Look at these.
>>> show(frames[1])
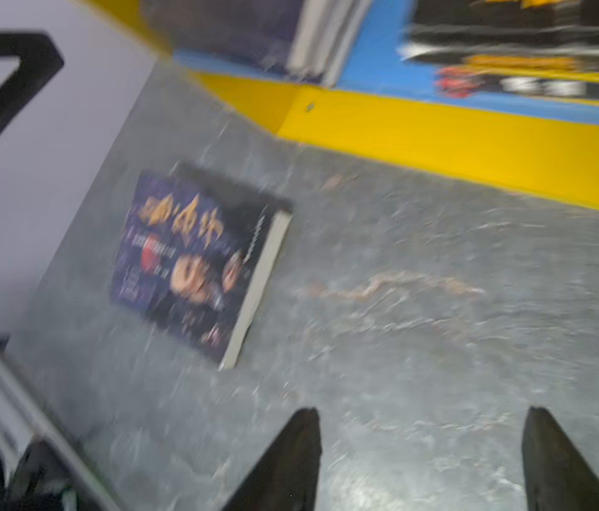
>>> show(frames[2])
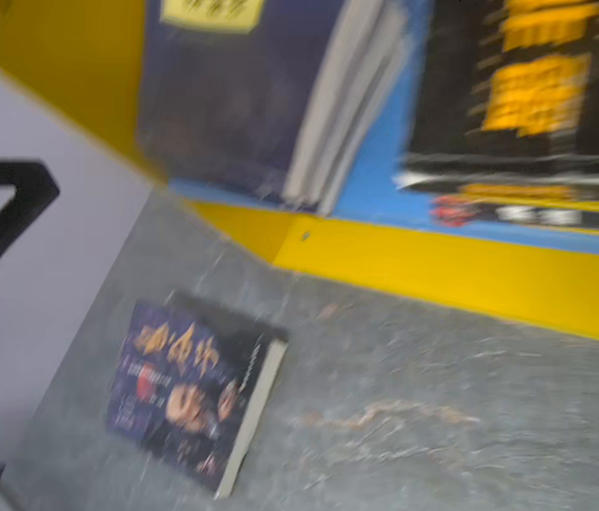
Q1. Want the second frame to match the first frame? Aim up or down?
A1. down

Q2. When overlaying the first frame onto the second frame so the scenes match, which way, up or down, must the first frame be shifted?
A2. down

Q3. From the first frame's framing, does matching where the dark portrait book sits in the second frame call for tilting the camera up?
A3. yes

